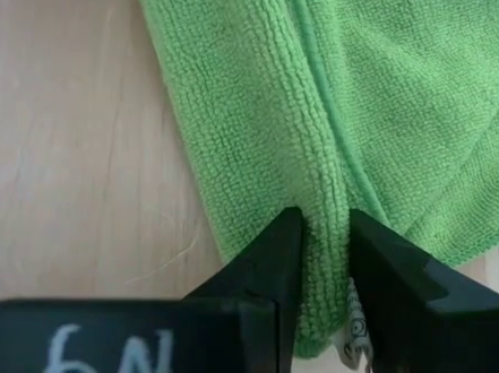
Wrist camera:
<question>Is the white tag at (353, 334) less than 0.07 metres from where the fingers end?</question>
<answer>Yes</answer>
